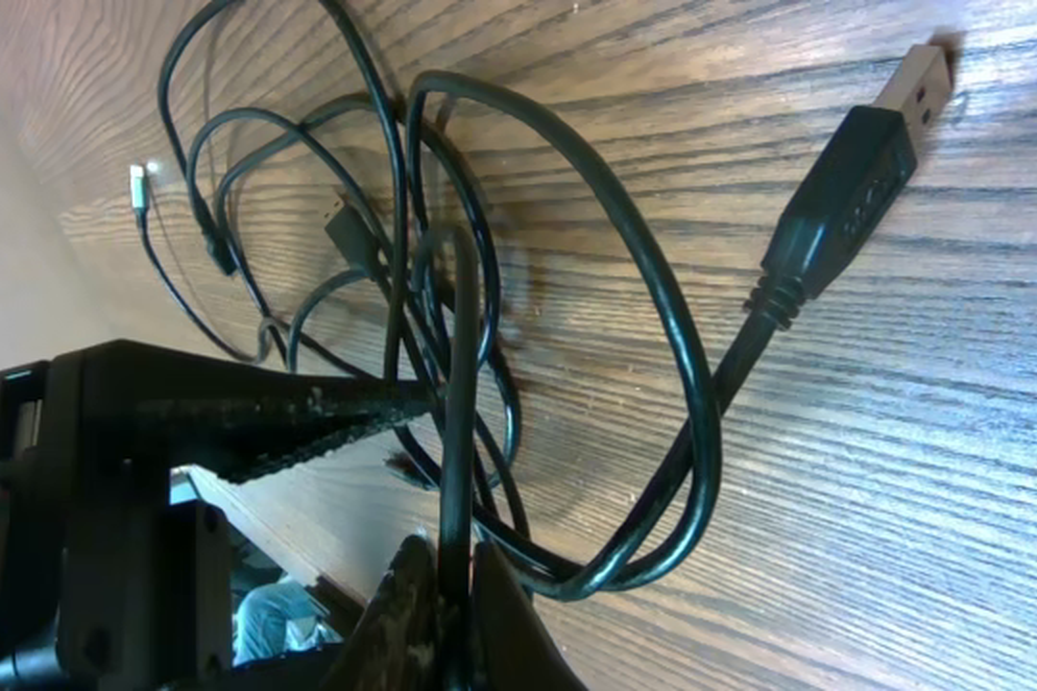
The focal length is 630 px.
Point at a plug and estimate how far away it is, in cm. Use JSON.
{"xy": [863, 169], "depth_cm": 9.4}
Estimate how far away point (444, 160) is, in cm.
19.0
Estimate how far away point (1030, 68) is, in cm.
9.4
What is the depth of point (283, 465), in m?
0.186
